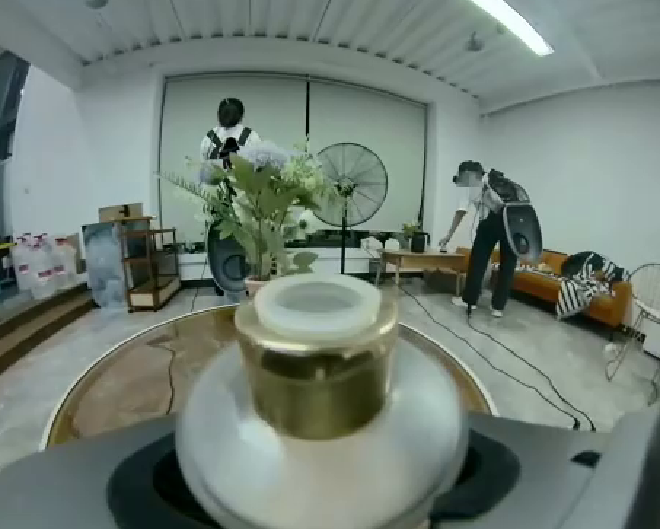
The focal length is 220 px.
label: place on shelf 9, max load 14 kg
Operator: In this image, is pixel (517,318) over 0.8 m away from the camera?
Robot: Yes
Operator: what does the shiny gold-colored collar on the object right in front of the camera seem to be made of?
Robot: It looks like it's made of polished metal.
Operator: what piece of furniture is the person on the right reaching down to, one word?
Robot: table
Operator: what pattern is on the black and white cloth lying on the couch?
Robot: stripes
Operator: please estimate depth for the standing fan near (351,185)
(in meters)
Robot: The depth is 2.00 m.
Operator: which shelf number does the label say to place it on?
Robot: The label says to place it on shelf 9.
